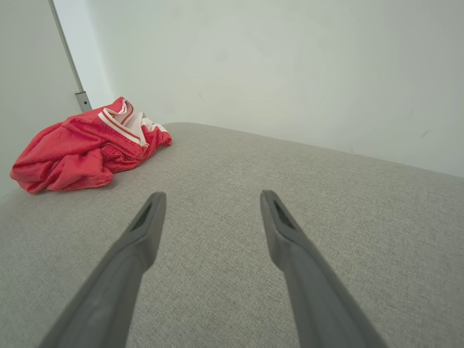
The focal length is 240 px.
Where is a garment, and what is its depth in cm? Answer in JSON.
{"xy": [81, 150], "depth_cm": 35.7}
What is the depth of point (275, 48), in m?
0.56
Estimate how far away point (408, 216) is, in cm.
23.3
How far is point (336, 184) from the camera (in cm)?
29.0
